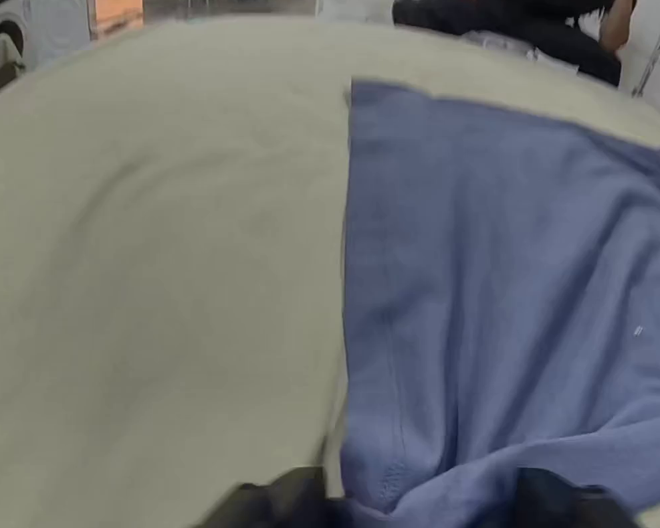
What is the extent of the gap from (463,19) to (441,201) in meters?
1.204

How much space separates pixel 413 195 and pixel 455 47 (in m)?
0.680

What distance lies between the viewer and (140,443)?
0.396 ft

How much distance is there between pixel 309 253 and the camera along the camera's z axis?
0.197m

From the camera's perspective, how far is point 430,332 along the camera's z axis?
6.30 inches

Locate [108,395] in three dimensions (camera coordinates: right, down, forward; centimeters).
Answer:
(-9.2, 4.9, 13.4)

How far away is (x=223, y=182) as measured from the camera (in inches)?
9.72

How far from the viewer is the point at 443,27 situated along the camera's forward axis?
106.6 centimetres

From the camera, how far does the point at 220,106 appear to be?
0.352m

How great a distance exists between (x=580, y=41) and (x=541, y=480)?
155.7 cm

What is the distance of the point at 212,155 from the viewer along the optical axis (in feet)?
0.903

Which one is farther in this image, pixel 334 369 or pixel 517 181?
pixel 517 181

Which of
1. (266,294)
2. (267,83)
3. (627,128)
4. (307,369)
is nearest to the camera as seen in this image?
(307,369)

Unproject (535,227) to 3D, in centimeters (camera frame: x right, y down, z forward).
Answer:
(13.0, -2.7, 21.9)

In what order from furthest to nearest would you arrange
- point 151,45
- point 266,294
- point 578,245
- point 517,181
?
point 151,45, point 517,181, point 578,245, point 266,294

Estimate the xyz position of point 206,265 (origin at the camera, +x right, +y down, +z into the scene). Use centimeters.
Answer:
(-6.3, 0.0, 18.9)

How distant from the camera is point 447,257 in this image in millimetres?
198

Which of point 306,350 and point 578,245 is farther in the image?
point 578,245

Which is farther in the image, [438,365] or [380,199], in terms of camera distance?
[380,199]

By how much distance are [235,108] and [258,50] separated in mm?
274

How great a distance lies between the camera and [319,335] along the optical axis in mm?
159

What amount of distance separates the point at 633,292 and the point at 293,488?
224mm

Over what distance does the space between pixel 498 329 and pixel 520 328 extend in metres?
0.011
